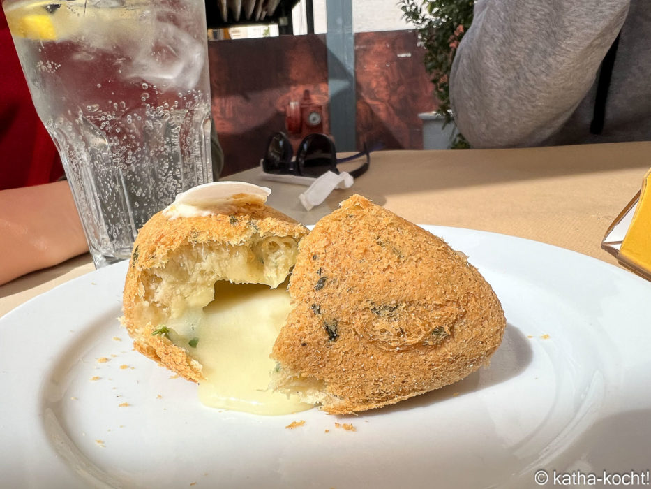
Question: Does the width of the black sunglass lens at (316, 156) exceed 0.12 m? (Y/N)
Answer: N

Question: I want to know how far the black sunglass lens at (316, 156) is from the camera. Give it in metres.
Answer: Around 0.907 m

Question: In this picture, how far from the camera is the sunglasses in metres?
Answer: Around 0.906 m

